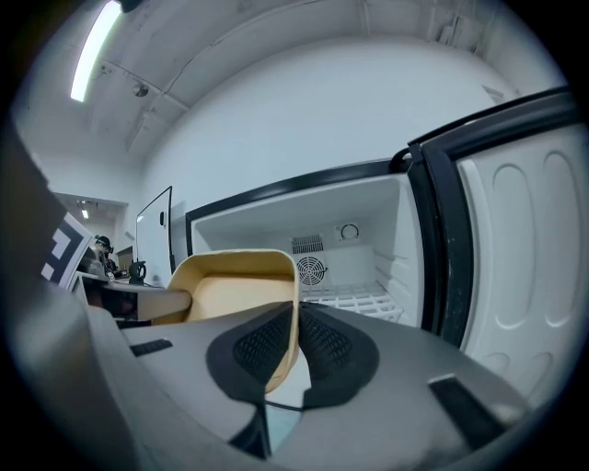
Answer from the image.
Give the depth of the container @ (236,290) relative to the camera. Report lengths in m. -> 0.15 m
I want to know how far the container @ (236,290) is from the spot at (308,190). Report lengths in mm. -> 155 mm
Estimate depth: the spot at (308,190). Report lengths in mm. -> 179 mm
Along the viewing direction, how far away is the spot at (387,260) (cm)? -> 23 cm
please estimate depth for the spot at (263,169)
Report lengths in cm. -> 76 cm
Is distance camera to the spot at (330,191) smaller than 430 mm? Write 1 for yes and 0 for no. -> 1
